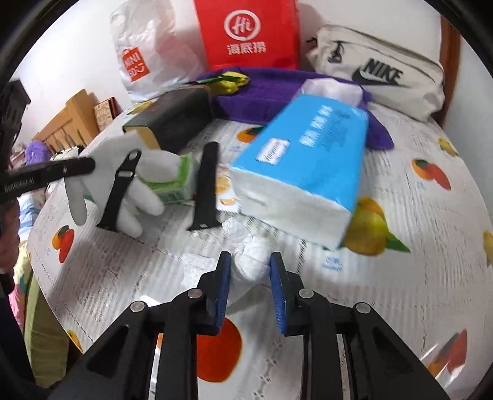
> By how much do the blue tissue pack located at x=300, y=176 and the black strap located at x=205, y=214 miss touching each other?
approximately 2.0 centimetres
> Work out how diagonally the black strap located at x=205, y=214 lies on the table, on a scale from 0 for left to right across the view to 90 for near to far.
approximately 89 degrees
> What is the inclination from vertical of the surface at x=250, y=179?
approximately 2 degrees
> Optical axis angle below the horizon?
approximately 51 degrees
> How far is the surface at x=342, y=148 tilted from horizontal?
approximately 4 degrees
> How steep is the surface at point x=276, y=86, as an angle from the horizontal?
approximately 4 degrees
